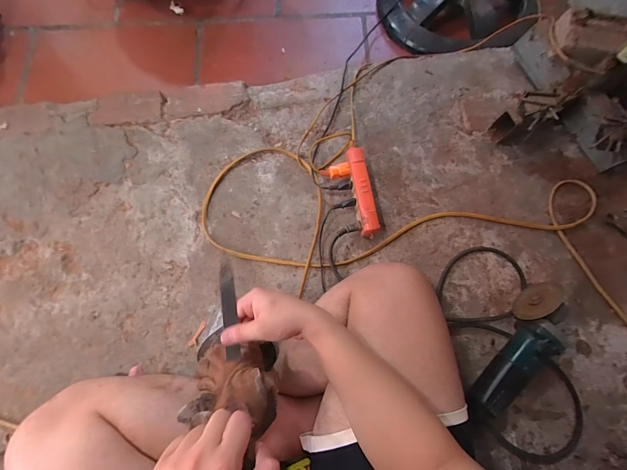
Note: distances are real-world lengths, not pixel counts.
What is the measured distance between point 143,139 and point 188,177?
0.152 metres

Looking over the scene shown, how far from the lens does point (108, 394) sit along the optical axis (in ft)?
1.358

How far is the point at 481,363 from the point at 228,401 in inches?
19.76

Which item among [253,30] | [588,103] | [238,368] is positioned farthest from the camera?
[253,30]

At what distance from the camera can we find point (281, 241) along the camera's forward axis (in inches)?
26.47

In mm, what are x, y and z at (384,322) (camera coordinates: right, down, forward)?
(101, 125, 431)

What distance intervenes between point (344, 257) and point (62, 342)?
0.619 metres

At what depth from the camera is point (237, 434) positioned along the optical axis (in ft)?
0.894

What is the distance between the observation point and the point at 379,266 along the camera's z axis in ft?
1.670

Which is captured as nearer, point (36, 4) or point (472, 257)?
point (472, 257)

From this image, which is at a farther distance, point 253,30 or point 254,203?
point 253,30

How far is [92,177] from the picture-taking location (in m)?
0.708

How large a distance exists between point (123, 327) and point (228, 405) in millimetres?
432

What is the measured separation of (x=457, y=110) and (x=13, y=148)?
1046 millimetres

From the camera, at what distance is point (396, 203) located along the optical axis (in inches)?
26.71

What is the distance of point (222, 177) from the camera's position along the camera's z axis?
2.318 ft

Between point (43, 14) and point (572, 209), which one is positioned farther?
point (43, 14)

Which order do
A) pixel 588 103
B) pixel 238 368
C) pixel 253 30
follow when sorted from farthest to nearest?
pixel 253 30 > pixel 588 103 > pixel 238 368

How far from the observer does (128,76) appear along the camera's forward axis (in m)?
0.845

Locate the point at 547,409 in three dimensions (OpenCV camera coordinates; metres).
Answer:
(0.438, 0.327, 0.567)

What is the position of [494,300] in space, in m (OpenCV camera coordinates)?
(0.373, 0.136, 0.622)

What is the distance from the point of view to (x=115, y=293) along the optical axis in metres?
0.660

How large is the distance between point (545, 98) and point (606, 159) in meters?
0.163
